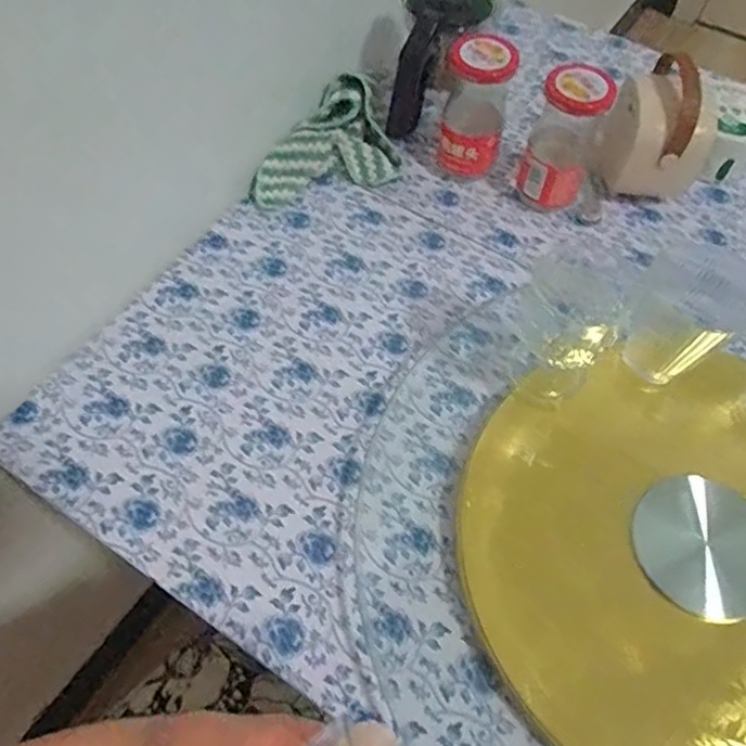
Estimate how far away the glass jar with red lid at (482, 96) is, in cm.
59.4
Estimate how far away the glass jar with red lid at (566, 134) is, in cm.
57.3
